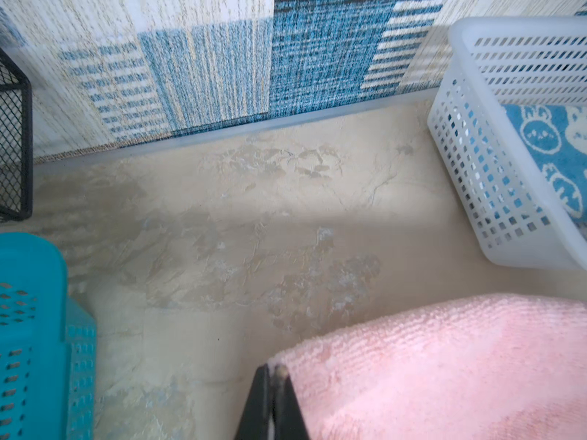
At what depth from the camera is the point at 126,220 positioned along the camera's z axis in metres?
0.244

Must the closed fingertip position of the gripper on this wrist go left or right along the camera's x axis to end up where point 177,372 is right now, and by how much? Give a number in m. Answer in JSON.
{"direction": "left", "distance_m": 0.091}

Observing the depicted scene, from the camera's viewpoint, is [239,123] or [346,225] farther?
[239,123]

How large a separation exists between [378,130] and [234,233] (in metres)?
0.234

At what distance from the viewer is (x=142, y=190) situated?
25.8cm

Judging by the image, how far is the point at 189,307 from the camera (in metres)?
0.225

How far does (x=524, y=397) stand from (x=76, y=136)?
1.476 ft

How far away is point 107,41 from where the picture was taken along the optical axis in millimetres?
201

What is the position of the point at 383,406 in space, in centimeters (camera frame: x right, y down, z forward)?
(4.8, 9.4, 14.1)

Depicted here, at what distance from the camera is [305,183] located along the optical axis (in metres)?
0.294

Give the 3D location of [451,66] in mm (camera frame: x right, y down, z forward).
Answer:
(169, -155, 278)

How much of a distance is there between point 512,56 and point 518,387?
0.337 metres

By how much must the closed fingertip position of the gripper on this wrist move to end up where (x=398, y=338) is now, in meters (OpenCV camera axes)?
(0.064, 0.011, 0.044)

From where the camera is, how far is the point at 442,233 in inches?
11.70

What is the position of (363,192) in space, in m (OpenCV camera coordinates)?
(0.082, -0.031, 0.301)

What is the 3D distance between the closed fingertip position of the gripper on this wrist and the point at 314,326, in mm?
153

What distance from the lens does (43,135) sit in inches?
9.60

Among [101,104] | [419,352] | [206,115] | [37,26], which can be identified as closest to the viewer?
[419,352]

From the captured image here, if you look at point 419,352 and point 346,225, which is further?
point 346,225

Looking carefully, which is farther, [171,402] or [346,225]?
[346,225]

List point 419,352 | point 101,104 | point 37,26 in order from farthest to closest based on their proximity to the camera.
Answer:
point 101,104 > point 37,26 > point 419,352

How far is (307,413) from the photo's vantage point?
11.0 cm

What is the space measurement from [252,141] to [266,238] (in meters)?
0.121

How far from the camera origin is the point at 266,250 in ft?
0.844

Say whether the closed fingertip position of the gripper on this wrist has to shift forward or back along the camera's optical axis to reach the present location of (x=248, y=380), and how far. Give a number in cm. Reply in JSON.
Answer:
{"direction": "forward", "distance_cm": 11.9}

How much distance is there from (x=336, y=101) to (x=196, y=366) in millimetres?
357

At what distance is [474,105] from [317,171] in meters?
0.162
